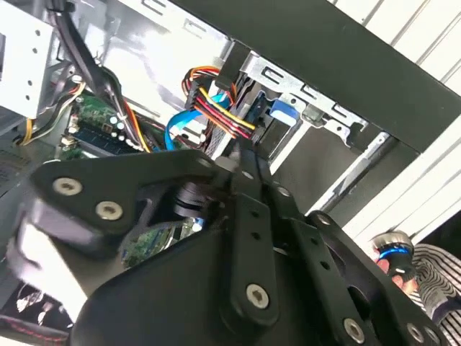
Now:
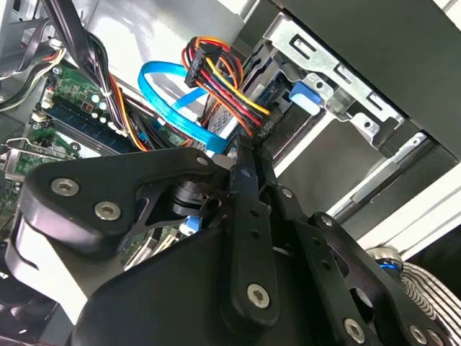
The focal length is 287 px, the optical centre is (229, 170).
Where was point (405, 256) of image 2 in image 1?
[415, 239]
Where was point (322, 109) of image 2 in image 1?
[299, 119]
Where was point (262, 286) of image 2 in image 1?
on the gripper
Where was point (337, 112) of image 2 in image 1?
[314, 119]
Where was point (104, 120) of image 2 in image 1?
[122, 138]
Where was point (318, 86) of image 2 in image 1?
[292, 101]
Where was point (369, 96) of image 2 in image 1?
[334, 107]
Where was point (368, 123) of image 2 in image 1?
[339, 127]
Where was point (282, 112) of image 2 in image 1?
[266, 126]
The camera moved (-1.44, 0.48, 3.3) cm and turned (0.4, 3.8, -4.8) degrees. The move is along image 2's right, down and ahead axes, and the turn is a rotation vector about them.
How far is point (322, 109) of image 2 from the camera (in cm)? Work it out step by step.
Same point in image 1: (299, 119)
Lens distortion: small
Corrected for the turn = (299, 119) rotated by (-0.4, -3.8, 4.8) degrees = (283, 127)
Parallax in x = 283 - 322 = -39 px
Pixels from centre = 283 - 229 = 54 px
Depth = (focal length * move right - pixels from centre * move ahead) / parallax = (287 * (-1.44) - 54 * 3.3) / (-39) = (-413.28 - 178.2) / (-39) = -591.48 / (-39) = 15.2 cm
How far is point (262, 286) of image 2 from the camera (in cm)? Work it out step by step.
Same point in image 1: it moves with the camera, so can't triangulate
Estimated depth ~ 6.9 cm
